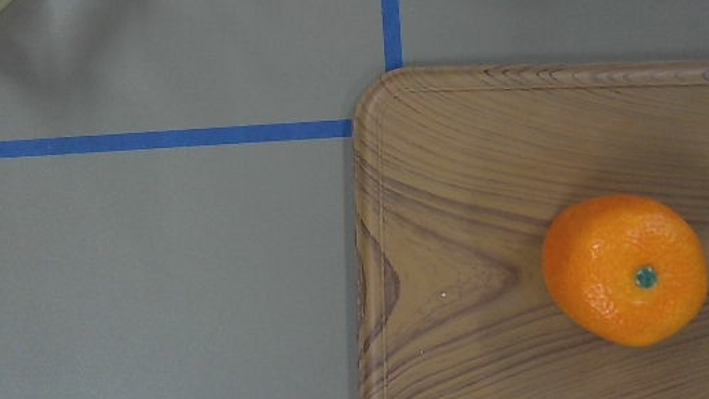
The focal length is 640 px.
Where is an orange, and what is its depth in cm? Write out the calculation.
Pixel: (624, 259)
Edge pixels: (626, 195), (626, 344)
Span in pixels = 344 - 195 = 149 px
Actual span ≈ 7.0 cm
Distance = focal length * actual span / span in pixels = 640 * 7.0 / 149 = 30.1 cm
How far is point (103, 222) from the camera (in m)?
0.37
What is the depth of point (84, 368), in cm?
36.7
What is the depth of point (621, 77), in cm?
34.5
